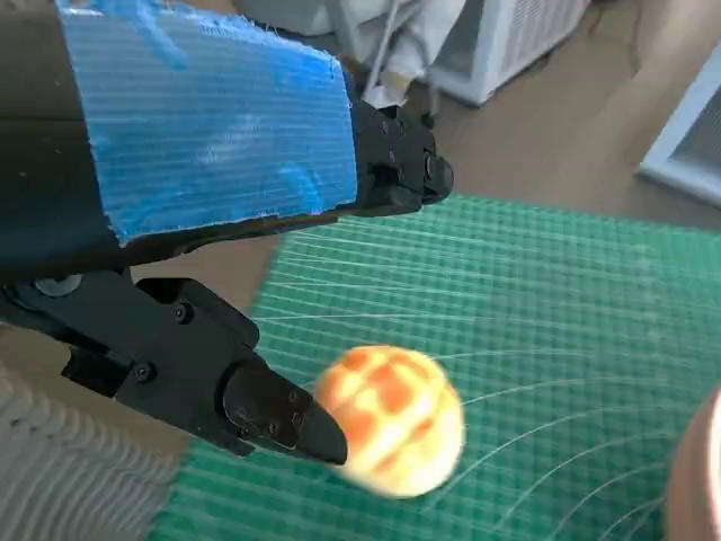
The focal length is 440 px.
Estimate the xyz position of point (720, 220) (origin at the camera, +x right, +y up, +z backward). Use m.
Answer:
(0.980, 0.144, -1.187)

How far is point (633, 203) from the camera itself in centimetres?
123.6

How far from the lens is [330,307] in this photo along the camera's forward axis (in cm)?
30.2

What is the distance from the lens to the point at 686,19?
179.8cm

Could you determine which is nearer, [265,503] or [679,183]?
[265,503]

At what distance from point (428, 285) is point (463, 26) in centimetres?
132.1

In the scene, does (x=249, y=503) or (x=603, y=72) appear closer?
(x=249, y=503)

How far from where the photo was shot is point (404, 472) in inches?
8.07

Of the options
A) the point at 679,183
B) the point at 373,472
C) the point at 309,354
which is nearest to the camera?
the point at 373,472

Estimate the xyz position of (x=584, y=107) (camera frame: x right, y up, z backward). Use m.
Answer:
(0.768, 0.566, -1.497)

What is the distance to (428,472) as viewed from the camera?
0.683 feet

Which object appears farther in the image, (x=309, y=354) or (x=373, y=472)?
(x=309, y=354)

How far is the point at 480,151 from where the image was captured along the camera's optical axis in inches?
54.68

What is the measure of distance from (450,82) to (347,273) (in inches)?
54.92

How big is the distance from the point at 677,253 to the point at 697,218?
1129 mm

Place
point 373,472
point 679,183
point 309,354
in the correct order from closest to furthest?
point 373,472 → point 309,354 → point 679,183

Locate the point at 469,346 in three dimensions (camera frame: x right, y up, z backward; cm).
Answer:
(7.0, -4.6, -28.0)

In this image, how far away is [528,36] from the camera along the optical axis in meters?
1.46

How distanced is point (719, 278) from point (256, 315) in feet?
1.04

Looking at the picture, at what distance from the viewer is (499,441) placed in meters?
0.24

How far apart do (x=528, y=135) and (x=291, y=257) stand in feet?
4.33

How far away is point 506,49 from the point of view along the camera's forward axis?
1.40 metres

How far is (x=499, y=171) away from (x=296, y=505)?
4.155ft
